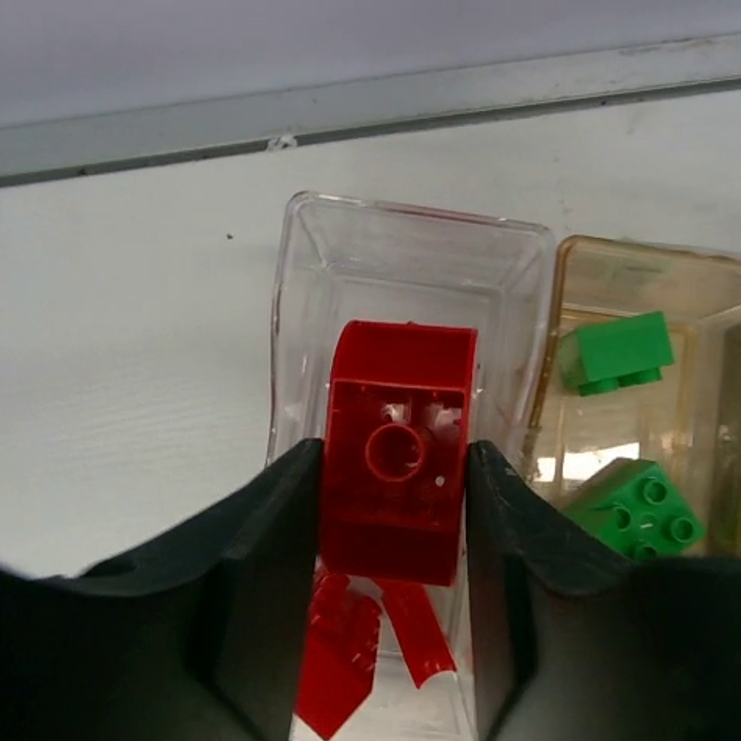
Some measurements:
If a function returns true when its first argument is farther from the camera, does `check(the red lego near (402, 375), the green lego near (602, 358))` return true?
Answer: no
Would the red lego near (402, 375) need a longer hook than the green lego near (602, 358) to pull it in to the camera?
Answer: no
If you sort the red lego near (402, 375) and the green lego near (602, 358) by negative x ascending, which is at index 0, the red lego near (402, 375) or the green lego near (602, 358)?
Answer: the green lego
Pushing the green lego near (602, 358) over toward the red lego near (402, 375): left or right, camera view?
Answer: left
